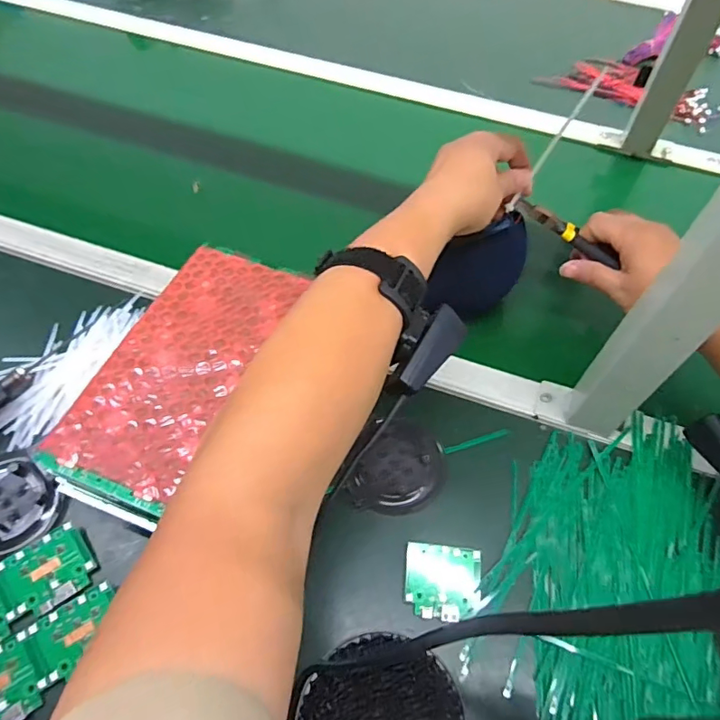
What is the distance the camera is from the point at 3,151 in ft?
4.119

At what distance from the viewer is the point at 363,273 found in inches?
12.41

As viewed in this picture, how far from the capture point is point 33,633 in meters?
0.371

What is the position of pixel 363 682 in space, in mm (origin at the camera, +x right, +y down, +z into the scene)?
(3, 229, 348)

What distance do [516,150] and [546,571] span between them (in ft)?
1.157

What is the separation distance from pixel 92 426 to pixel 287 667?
0.216 meters

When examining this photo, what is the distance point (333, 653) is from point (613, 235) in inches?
15.89

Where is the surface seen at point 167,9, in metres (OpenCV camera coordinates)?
(-0.320, -0.587, 0.918)

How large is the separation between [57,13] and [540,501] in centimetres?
99.0

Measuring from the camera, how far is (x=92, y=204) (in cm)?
140.4

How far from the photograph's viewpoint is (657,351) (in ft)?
1.173

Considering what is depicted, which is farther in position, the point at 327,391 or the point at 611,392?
the point at 611,392

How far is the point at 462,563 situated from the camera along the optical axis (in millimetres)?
396

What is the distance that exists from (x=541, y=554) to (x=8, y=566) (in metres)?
0.418

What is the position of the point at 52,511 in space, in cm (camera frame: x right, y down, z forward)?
(-25.2, 12.6, 42.8)

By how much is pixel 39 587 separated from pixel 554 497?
1.376 ft

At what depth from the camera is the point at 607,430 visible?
0.456m

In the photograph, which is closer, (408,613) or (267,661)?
(267,661)

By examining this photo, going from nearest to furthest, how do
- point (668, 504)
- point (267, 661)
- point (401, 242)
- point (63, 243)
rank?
point (267, 661) → point (401, 242) → point (668, 504) → point (63, 243)

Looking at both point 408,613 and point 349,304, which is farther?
point 408,613

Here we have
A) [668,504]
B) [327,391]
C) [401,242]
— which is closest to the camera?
[327,391]

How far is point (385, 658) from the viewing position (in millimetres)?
355

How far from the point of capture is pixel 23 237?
59.5 cm
